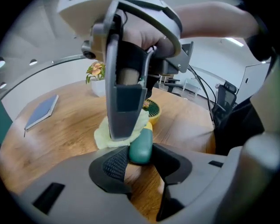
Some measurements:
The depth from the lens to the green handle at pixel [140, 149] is 8 centimeters.
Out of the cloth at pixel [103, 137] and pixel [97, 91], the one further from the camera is pixel [97, 91].
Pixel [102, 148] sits 9 centimeters from the camera.
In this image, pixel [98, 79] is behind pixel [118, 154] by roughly 15 centimeters.
